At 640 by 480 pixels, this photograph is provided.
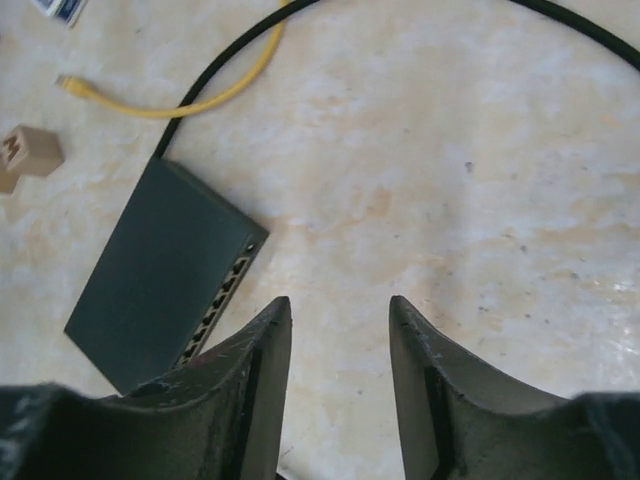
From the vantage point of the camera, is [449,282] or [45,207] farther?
[45,207]

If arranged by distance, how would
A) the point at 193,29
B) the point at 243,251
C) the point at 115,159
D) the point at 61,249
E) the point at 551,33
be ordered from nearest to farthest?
the point at 551,33, the point at 243,251, the point at 193,29, the point at 115,159, the point at 61,249

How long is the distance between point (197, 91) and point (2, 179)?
0.215 m

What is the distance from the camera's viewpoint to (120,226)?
0.325 metres

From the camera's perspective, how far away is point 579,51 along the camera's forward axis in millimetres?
223

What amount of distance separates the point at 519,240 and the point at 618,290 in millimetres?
55

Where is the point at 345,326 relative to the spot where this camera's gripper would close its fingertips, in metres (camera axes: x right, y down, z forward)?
(0.009, 0.034, 0.128)

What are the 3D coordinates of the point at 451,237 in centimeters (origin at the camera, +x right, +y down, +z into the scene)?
(7.8, -0.1, 25.0)

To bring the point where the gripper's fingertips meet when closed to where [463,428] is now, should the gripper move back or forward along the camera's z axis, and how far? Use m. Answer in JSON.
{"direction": "back", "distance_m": 0.095}

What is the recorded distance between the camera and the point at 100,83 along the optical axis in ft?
1.229

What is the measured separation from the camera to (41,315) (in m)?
0.398

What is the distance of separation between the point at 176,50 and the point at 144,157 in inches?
3.39

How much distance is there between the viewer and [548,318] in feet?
0.743

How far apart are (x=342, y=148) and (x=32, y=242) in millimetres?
306

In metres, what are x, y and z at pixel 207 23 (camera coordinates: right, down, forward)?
(-0.083, -0.161, 0.329)

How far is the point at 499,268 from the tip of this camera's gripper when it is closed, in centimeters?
13.0

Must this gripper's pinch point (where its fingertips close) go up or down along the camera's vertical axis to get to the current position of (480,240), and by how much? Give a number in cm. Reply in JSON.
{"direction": "up", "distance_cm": 2.1}

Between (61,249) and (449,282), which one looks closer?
(449,282)

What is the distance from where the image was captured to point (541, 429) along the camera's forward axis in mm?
39

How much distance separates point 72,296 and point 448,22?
0.362m

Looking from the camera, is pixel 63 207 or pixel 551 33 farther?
pixel 63 207

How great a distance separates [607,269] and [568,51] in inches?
4.73

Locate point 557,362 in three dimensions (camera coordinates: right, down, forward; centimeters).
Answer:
(12.9, 6.7, 22.4)

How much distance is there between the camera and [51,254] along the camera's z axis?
39.4 centimetres

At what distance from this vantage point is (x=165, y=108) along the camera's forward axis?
0.344 m

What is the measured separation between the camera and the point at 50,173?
397 millimetres

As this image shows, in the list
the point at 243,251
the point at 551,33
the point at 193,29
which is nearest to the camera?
the point at 551,33
